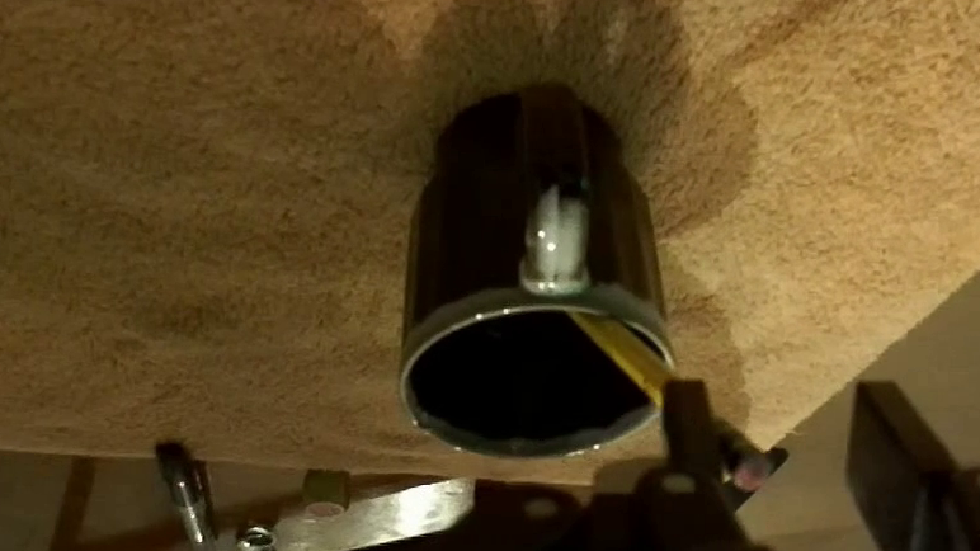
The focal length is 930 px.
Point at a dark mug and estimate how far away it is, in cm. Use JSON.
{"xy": [532, 231], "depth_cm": 20.6}
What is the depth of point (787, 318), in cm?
37.2
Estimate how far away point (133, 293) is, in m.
0.323
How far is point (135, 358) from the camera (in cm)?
35.3
